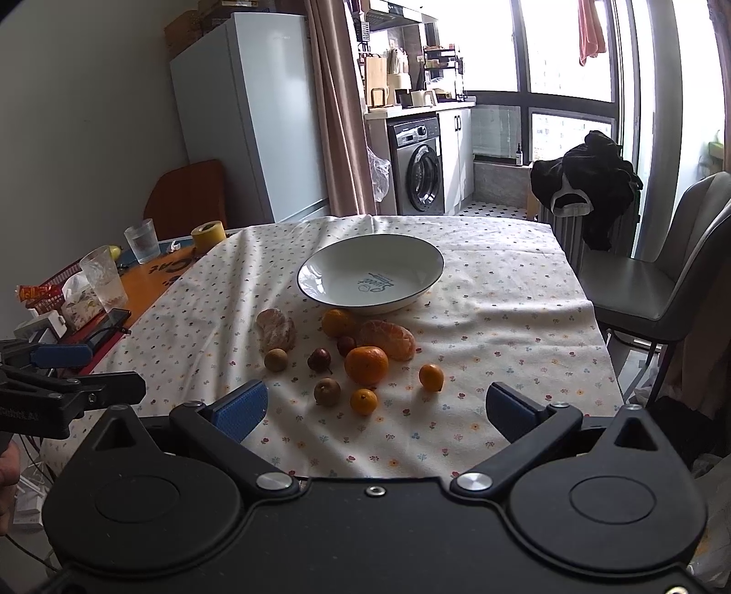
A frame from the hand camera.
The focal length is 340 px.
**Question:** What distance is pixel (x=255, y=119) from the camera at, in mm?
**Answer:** Close to 1051 mm.

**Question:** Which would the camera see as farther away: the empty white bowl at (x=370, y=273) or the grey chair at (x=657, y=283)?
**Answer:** The grey chair is more distant.

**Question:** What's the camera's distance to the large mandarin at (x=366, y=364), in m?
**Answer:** 0.335 m from the camera.

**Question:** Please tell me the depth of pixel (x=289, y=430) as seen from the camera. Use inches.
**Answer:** 12.2 in from the camera.

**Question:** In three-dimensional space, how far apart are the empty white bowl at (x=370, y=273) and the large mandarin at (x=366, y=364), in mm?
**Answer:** 223 mm

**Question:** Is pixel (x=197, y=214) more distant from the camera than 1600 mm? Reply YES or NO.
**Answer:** NO

